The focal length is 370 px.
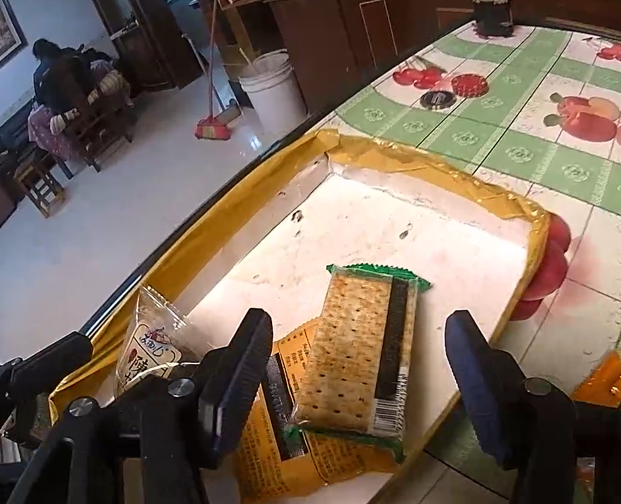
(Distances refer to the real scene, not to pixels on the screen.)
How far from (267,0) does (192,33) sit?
2.468m

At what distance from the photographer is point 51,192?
107.46 inches

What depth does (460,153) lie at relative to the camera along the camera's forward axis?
0.270 m

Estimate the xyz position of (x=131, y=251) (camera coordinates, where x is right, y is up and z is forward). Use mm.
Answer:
(-923, -12, 1716)

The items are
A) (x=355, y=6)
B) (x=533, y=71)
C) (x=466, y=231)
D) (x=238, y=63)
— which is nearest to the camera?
(x=466, y=231)

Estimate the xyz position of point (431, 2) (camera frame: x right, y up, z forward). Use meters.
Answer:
(0.410, 0.891, 1.026)

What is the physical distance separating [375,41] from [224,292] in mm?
1349

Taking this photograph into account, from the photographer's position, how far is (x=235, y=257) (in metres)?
0.267

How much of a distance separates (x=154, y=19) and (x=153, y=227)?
246.4 cm

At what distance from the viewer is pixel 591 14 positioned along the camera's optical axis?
651 millimetres

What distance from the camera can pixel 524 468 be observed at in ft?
0.157

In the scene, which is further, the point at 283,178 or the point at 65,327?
the point at 65,327

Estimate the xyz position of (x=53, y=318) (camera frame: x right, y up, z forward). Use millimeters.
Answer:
(-1429, -393, 1623)

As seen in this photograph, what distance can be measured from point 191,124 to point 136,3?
1623 mm

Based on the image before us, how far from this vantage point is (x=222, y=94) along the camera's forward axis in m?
2.368

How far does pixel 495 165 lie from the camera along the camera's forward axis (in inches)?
9.80

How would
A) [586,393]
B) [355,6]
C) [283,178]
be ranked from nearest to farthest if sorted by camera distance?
1. [586,393]
2. [283,178]
3. [355,6]

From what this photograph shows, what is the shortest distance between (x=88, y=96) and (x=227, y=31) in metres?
1.467

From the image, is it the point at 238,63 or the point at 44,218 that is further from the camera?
the point at 44,218

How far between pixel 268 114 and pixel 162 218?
2.574 ft

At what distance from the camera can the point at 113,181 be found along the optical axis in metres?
2.377

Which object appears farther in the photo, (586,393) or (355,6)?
(355,6)

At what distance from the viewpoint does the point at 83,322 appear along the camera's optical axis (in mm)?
1509
